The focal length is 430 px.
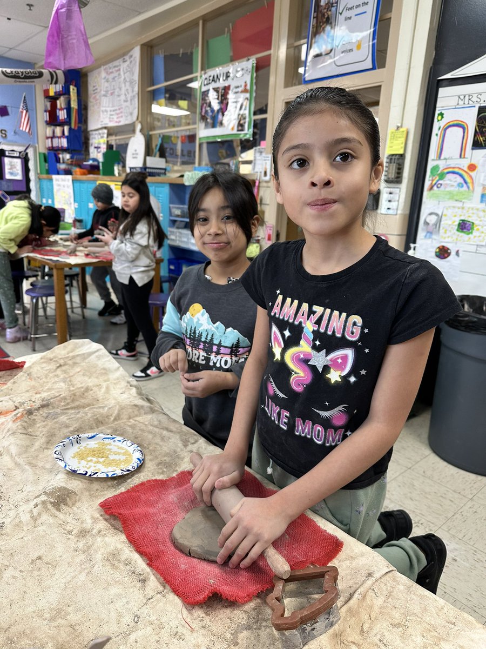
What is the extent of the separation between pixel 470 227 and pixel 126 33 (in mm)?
4675

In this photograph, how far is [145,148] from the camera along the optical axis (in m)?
5.16

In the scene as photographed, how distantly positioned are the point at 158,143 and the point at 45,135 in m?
3.33

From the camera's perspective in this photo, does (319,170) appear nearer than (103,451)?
Yes

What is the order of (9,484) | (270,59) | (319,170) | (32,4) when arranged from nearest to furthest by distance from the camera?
(319,170) < (9,484) < (270,59) < (32,4)

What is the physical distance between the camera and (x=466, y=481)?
213 cm

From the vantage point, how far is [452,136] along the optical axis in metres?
2.38

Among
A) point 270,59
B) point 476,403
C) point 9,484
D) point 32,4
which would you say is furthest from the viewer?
point 32,4

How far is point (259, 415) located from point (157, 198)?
13.5 ft

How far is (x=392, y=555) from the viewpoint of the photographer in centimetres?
82

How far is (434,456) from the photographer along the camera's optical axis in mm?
2336

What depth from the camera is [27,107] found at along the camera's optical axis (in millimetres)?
7012

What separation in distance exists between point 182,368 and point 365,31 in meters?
2.68

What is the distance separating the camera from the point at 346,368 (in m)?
0.73

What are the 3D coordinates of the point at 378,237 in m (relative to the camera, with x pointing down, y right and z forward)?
(-0.16, 0.25, 0.77)

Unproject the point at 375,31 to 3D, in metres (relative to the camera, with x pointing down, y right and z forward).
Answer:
(-1.83, 0.82, 2.66)

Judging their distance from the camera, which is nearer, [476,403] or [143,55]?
[476,403]

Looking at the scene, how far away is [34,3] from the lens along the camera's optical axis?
4.40 m

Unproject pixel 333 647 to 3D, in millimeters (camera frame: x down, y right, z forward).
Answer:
(419, 118, 553)

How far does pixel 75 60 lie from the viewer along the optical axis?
2.03 metres

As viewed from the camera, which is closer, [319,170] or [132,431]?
[319,170]

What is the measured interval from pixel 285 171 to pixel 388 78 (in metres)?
2.37

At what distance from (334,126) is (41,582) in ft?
2.68
